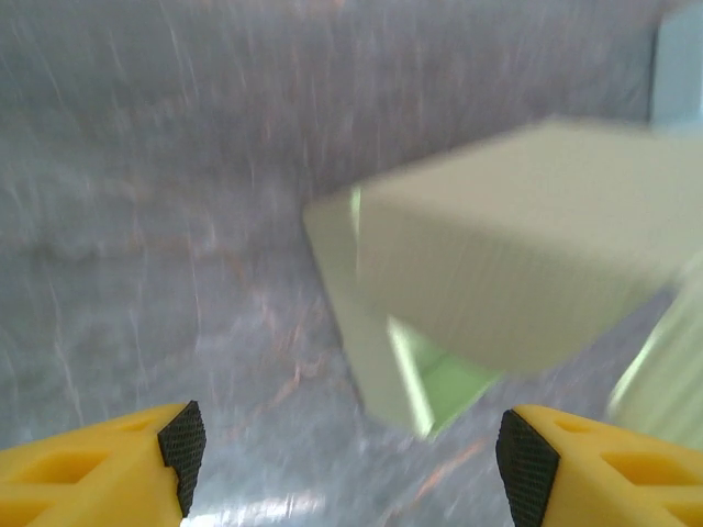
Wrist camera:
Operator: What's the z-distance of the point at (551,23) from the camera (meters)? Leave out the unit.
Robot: 0.308
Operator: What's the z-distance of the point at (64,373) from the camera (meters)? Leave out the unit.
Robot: 0.142
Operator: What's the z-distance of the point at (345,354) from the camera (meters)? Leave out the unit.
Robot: 0.204
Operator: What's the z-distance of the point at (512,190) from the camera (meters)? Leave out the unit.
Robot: 0.137
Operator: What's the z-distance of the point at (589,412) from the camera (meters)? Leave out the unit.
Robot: 0.329
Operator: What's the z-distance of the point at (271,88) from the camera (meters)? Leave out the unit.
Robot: 0.185
